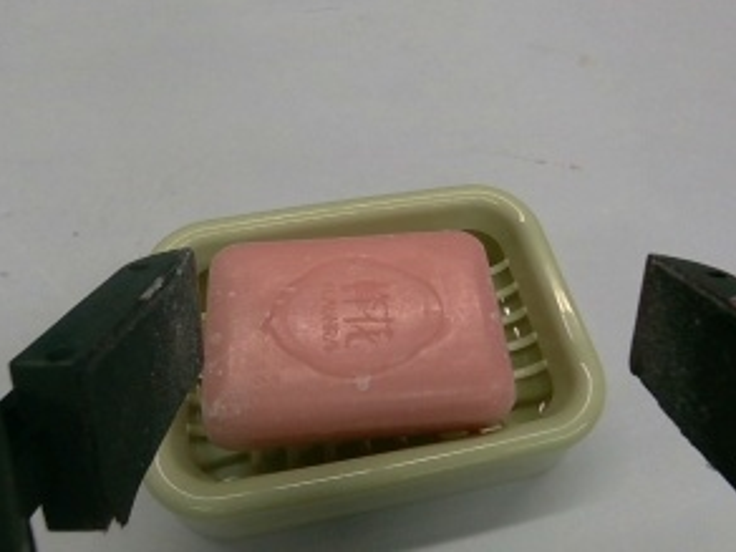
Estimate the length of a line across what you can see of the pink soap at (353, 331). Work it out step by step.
Real size ≈ 5.2 cm
Opposite edges: (348, 237), (360, 438)
Size in the image = √((360 - 348)² + (438 - 237)²) = 201 px
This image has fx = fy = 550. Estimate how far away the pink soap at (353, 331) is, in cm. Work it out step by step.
Depth = focal length × real size / size in the image = 550 × 5.2 / 201 = 14.2 cm
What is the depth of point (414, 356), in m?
0.134
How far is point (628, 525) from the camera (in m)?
0.156
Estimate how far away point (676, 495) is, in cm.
16.1
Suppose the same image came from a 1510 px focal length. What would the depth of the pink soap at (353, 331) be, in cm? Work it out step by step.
Depth = focal length × real size / size in the image = 1510 × 5.2 / 201 = 39.1 cm
